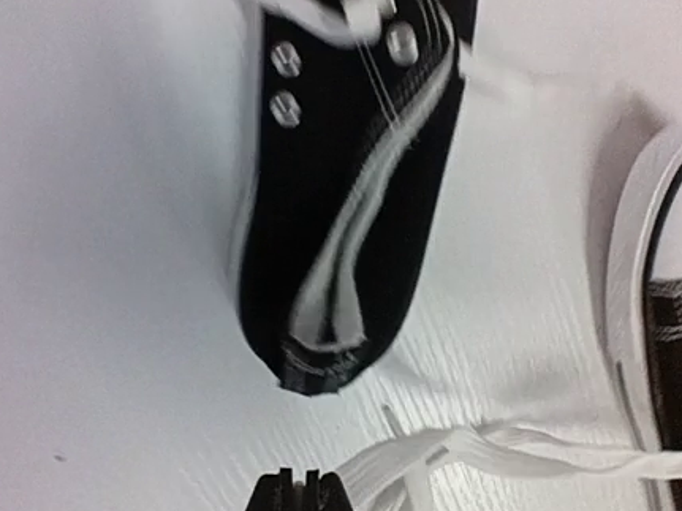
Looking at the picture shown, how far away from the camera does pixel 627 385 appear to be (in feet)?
0.703

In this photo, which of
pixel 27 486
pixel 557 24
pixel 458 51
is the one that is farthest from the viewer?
pixel 557 24

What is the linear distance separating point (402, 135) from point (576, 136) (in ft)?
0.344

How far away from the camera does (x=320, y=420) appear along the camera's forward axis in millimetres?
212

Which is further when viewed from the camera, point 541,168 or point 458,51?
point 541,168

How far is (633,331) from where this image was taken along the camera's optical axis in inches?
8.06

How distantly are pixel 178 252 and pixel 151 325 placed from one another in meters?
0.031

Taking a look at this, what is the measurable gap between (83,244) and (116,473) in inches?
3.87

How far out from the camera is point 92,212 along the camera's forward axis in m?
0.204

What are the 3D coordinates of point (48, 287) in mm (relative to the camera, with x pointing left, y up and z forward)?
(121, -15, 201)

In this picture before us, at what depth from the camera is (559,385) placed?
22.3 cm

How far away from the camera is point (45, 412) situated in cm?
20.0

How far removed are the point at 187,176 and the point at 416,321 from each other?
0.110m

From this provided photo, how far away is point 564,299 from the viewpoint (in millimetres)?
224

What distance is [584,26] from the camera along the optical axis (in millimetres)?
228

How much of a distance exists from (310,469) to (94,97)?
0.180m

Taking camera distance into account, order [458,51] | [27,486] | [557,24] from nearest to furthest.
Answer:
[458,51] → [27,486] → [557,24]

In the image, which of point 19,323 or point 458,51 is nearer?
point 458,51

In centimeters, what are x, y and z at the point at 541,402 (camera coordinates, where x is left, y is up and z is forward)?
(-8.9, -6.5, 22.2)

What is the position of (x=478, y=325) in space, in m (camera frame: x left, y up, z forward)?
(-0.057, -0.029, 0.219)

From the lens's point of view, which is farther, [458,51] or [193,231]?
[193,231]

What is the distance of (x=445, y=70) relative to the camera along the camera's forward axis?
0.168 m

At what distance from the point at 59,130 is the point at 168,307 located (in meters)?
0.090
